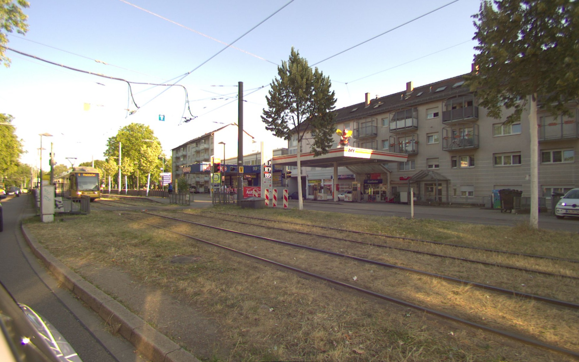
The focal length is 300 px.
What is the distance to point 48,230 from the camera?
9403mm

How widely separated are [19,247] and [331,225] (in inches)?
361

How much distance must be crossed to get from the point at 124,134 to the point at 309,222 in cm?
7020

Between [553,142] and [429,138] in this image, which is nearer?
[553,142]

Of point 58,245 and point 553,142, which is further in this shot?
point 553,142

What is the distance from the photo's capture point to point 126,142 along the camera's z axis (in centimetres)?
6920

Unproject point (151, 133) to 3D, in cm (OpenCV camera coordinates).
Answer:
(-3389, -1147, 7643)

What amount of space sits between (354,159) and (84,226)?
1042 inches

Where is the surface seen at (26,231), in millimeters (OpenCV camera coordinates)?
(-8144, 1569, 9498)

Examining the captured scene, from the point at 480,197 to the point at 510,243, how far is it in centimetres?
2805

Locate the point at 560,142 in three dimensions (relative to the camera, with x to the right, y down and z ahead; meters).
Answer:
(24.20, -3.17, 26.47)

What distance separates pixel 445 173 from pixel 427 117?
6.98 m

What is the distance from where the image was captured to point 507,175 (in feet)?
96.6

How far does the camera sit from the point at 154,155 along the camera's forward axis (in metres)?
36.7

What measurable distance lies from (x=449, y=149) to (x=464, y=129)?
2667 millimetres

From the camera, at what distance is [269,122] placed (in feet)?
50.9

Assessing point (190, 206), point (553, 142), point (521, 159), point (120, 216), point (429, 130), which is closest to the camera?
point (120, 216)

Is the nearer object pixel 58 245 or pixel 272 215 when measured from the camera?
pixel 58 245

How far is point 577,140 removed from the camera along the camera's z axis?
25.6 m

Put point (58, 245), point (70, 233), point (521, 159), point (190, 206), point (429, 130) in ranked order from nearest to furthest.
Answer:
point (58, 245) < point (70, 233) < point (190, 206) < point (521, 159) < point (429, 130)

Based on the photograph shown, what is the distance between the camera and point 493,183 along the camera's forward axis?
30.3 metres

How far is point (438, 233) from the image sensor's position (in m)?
8.91

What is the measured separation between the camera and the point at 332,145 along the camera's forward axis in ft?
49.2
